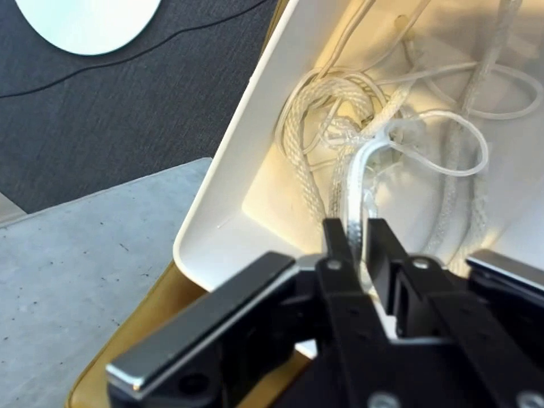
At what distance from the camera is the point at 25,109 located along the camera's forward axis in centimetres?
146.3

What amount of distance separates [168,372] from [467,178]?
0.422 m

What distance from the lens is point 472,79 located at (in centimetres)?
41.2

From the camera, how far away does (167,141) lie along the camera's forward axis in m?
1.356

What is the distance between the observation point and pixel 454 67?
415 mm

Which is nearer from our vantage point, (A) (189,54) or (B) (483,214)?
(B) (483,214)

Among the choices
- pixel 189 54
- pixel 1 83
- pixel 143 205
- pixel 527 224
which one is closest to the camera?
pixel 527 224

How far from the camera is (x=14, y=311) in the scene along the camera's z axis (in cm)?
53.2

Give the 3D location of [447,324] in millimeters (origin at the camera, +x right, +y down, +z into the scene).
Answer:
(40, 28, 94)

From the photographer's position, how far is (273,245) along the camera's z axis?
499 millimetres

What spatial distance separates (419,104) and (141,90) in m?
1.099

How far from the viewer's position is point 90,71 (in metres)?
1.369

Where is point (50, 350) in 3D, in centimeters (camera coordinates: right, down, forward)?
(-26.9, 17.8, 51.5)

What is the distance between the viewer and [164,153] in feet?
4.492

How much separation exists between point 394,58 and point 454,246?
0.214 m

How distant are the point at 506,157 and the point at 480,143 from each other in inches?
1.26

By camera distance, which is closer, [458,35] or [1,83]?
[458,35]

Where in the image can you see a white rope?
(356, 181)
